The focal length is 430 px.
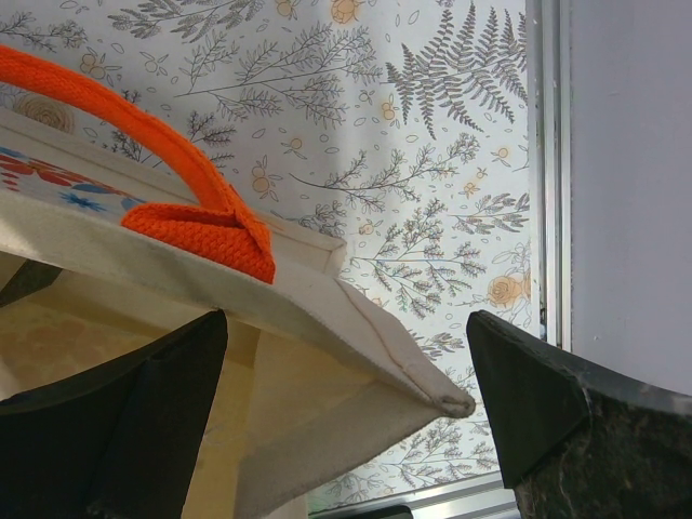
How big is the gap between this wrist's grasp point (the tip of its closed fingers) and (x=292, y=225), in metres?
0.203

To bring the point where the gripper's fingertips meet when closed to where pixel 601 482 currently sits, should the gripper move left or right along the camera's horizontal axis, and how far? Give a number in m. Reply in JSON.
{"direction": "right", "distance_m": 0.043}

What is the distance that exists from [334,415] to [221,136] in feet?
0.835

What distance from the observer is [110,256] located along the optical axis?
0.111 metres

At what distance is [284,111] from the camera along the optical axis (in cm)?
32.6

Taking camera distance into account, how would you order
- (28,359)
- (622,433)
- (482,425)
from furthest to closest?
(482,425), (28,359), (622,433)

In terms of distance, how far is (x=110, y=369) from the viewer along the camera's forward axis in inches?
3.69

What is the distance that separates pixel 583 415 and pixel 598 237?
381mm

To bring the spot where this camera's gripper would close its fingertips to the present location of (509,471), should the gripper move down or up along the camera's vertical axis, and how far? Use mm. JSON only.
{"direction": "down", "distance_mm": 37}

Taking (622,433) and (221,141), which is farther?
(221,141)

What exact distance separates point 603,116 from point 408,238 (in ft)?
0.687

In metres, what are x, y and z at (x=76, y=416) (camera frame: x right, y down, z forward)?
(-0.046, 0.025, 0.070)

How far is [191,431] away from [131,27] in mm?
301

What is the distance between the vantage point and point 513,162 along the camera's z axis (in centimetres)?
36.8

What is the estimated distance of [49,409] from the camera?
0.066m

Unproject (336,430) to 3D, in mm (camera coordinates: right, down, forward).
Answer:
(-4, 51, 128)

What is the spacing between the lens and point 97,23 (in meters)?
0.293

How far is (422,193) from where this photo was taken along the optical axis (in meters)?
0.358

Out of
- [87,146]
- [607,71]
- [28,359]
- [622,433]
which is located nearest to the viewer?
[622,433]

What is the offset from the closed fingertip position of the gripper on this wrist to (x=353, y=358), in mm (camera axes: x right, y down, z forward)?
(2, 10, -18)

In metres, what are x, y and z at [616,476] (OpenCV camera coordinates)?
(0.042, 0.033, 0.066)

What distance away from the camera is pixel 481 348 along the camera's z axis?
5.31 inches

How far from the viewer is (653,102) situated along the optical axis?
0.328 metres

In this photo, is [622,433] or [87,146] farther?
[87,146]

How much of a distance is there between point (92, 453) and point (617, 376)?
0.103 metres

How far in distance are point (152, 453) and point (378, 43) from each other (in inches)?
12.81

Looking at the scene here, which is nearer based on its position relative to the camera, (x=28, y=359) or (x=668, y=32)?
(x=28, y=359)
